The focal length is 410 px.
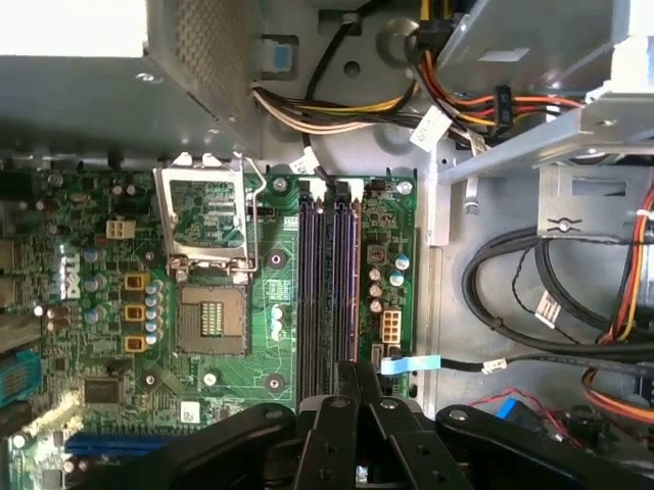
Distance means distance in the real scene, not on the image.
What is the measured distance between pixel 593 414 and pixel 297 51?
27.3 centimetres

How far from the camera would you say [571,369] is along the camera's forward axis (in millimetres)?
250

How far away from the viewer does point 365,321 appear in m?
0.233

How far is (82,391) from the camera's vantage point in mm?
242

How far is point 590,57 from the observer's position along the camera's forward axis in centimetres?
17.4

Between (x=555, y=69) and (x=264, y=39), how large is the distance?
15.8cm

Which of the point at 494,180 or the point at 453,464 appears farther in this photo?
the point at 494,180

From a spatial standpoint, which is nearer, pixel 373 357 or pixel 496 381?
pixel 373 357

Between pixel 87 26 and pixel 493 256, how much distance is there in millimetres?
221

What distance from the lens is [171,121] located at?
0.153m

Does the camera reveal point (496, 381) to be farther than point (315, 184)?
Yes

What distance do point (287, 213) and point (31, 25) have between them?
6.03 inches

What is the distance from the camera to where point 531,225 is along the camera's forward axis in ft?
0.805

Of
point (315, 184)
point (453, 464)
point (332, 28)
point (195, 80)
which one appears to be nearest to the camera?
point (453, 464)

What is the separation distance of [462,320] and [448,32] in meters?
0.164

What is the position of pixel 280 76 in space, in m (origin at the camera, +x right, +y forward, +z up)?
(-0.028, 0.238, 0.103)

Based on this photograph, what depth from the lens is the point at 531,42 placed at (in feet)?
0.526

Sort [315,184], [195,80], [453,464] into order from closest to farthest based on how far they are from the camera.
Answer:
1. [453,464]
2. [195,80]
3. [315,184]

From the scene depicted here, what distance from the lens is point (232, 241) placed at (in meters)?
0.235

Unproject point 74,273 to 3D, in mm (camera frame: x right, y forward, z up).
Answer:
(-150, 237, -14)

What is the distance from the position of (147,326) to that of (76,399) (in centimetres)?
6.9

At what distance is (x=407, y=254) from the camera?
0.235 meters

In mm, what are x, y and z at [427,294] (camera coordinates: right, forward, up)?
(61, 249, -28)
